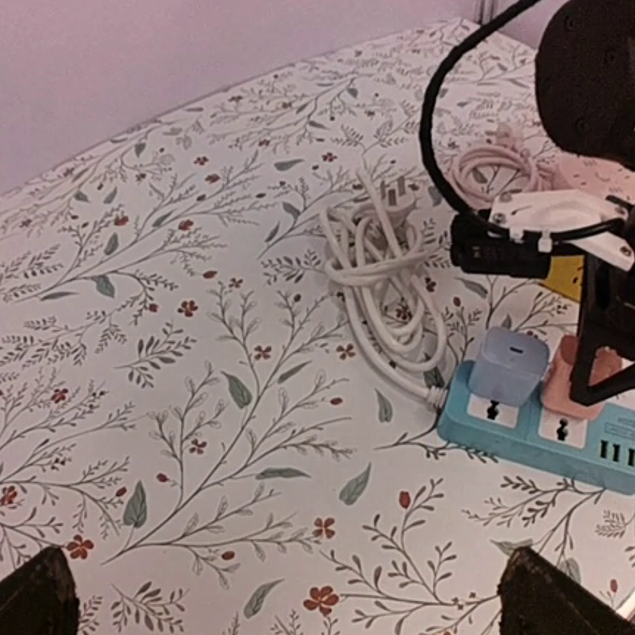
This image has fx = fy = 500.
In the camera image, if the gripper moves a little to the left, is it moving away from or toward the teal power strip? Away from
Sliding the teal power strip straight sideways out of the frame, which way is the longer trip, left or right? Left
